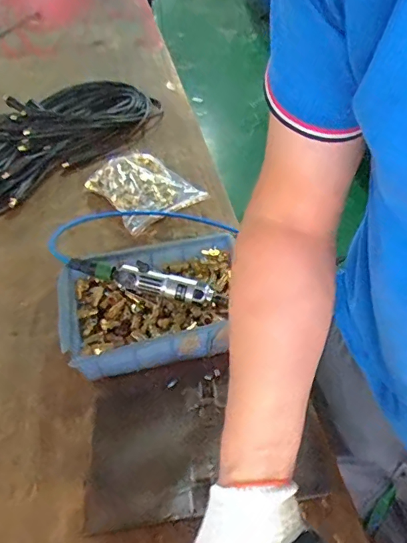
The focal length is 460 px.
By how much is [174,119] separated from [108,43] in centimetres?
57.9

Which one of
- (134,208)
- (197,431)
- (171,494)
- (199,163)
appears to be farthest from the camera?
(199,163)

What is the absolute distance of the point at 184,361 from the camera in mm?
709

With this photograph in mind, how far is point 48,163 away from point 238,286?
0.855m

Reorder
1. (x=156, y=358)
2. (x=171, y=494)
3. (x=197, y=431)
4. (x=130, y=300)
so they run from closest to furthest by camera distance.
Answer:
(x=171, y=494) → (x=197, y=431) → (x=156, y=358) → (x=130, y=300)

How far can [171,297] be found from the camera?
72.8cm

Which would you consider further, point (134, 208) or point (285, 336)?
point (134, 208)

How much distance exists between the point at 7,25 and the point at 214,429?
1.852 meters

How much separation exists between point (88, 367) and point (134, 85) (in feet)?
3.319

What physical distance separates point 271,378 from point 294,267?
0.315ft

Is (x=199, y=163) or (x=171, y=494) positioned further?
(x=199, y=163)

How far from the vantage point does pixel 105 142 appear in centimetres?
117.9

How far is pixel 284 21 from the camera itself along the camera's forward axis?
0.315 m

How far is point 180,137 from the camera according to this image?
1.264m

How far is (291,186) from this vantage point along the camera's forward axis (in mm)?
388

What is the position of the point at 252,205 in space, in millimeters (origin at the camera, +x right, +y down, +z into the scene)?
(45, -60, 423)

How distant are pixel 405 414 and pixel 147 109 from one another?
110.4 centimetres

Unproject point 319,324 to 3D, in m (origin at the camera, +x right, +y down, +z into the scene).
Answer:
(0.103, 0.048, 0.406)

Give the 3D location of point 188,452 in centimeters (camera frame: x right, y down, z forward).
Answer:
(-1.9, 23.7, 59.3)

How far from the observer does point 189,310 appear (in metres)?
0.743

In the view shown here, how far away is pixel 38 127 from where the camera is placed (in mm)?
1182

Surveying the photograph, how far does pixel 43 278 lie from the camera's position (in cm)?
87.7

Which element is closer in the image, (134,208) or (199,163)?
(134,208)
